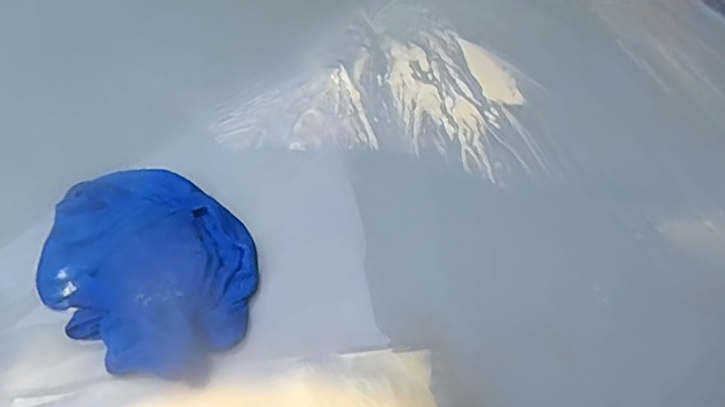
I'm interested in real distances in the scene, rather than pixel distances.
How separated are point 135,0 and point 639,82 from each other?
1.924ft

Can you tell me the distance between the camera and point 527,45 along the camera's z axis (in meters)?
0.621

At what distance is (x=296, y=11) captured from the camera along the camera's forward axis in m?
0.631

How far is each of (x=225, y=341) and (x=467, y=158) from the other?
275 millimetres

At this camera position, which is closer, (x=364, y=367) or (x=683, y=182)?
(x=364, y=367)

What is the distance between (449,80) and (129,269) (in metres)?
0.359

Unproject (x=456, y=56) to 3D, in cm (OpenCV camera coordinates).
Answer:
(10.2, -15.9, 60.4)

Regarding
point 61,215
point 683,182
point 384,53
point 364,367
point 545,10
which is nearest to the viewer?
point 364,367

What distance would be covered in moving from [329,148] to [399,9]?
8.81 inches

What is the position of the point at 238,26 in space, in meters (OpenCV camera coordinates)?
(-0.139, -0.199, 0.623)

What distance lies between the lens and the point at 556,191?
1.685 feet

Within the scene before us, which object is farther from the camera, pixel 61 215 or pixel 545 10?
pixel 545 10

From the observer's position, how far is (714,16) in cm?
70.3

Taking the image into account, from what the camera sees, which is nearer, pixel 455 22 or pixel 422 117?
pixel 422 117

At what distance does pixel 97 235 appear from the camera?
438 millimetres

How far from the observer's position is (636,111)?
582 millimetres

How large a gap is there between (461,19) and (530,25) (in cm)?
8.0

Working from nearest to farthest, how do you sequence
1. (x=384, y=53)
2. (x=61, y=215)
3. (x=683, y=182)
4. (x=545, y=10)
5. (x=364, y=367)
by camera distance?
(x=364, y=367), (x=61, y=215), (x=683, y=182), (x=384, y=53), (x=545, y=10)

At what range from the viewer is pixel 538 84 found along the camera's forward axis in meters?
0.588

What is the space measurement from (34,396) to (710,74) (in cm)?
72.0

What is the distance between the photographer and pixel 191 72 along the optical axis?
0.592 m

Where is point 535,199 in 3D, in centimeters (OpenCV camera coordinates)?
(15.7, -0.4, 50.7)

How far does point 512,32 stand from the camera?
24.83 inches
